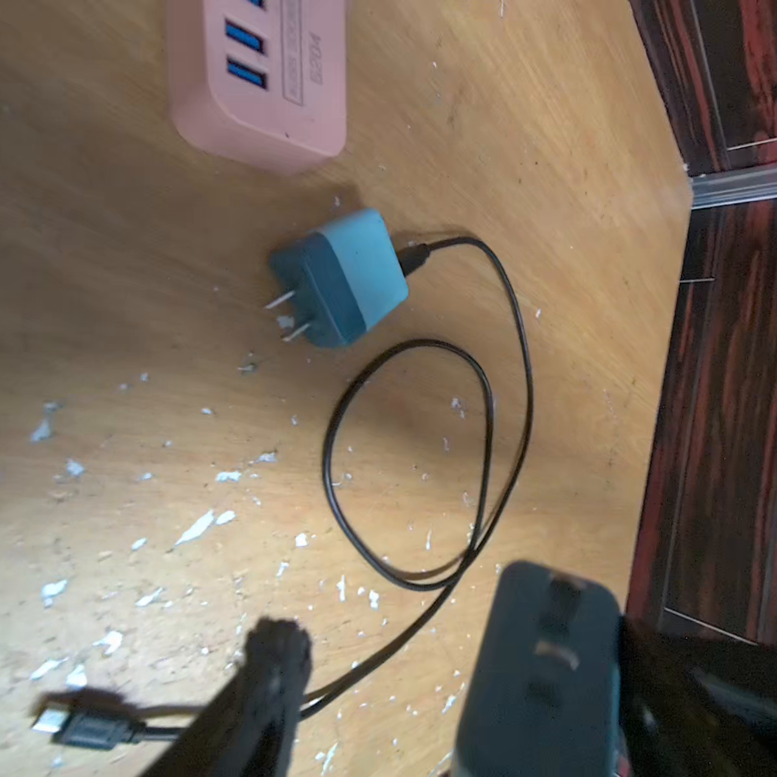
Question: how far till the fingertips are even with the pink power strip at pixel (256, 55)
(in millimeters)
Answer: 102 mm

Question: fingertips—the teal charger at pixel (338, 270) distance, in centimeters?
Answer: 12.7 cm

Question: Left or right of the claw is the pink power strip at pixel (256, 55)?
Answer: left

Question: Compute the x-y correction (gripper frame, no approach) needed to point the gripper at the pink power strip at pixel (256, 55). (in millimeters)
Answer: left 60 mm; up 115 mm

